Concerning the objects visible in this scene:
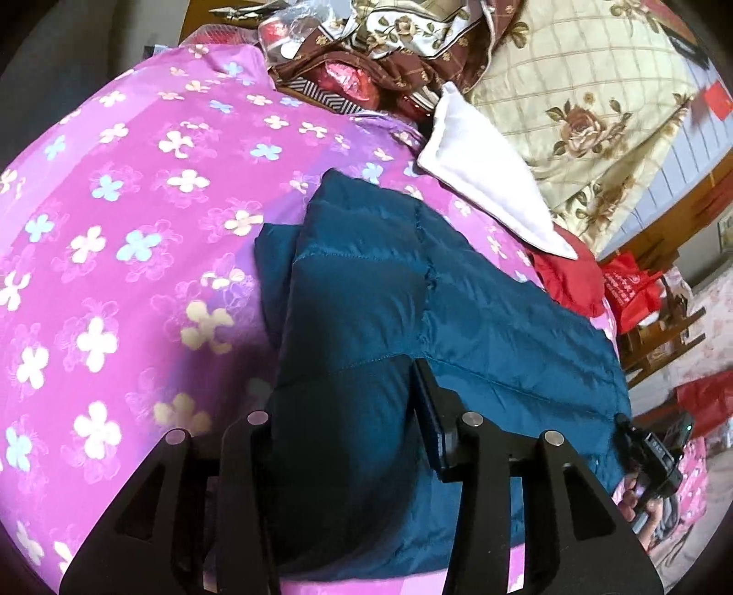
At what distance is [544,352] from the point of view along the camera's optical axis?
0.707 feet

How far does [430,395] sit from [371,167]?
372 millimetres

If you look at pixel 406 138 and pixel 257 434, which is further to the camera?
pixel 406 138

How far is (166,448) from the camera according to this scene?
59 millimetres

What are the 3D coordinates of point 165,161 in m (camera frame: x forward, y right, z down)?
(0.227, -0.218, -0.153)

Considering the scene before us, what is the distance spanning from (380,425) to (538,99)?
91.9 cm

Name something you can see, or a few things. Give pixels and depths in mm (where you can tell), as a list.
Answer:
- teal quilted jacket [376,284]
- cream floral quilt [587,92]
- white pillow [481,174]: 463 mm
- pink flowered bedspread [115,220]

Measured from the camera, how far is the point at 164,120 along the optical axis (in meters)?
0.238

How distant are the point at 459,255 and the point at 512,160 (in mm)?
493

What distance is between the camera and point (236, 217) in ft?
0.808

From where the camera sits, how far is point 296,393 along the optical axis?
99 millimetres

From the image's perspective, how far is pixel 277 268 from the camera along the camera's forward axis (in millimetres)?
221

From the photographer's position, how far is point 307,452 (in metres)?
0.081

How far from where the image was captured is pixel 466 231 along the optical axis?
436 millimetres

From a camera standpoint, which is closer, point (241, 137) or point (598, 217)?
point (241, 137)

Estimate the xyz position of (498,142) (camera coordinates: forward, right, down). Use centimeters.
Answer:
(53.0, 31.7, -36.8)

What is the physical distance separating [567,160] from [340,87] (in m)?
0.687

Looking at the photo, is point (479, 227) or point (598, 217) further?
point (598, 217)
